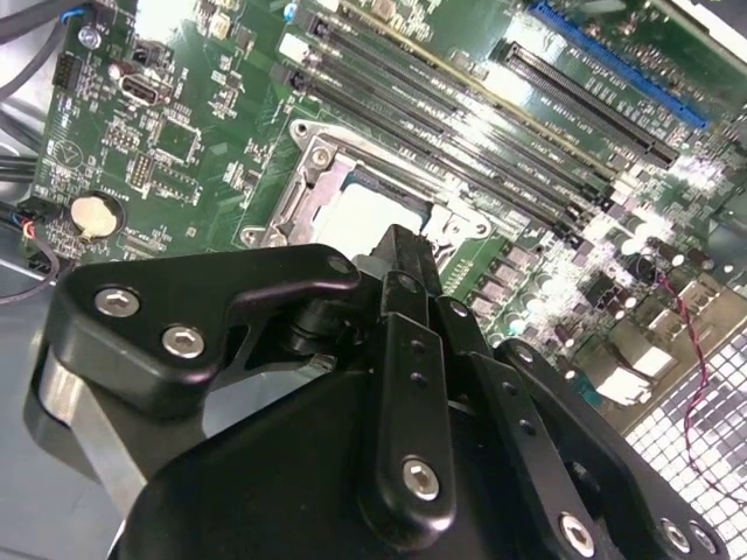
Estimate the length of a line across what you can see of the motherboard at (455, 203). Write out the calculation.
Actual span ~ 32.0 cm
Edges: (56, 203), (734, 203)
Span in pixels = 734 - 56 = 678 px
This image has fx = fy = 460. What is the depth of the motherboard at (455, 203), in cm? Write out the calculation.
Distance from the camera = focal length * actual span / span in pixels = 460 * 32.0 / 678 = 21.7 cm
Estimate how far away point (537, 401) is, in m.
0.107
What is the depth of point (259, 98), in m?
0.194
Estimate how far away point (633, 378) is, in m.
0.231
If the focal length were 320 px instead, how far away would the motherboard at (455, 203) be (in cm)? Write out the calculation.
Distance from the camera = focal length * actual span / span in pixels = 320 * 32.0 / 678 = 15.1 cm
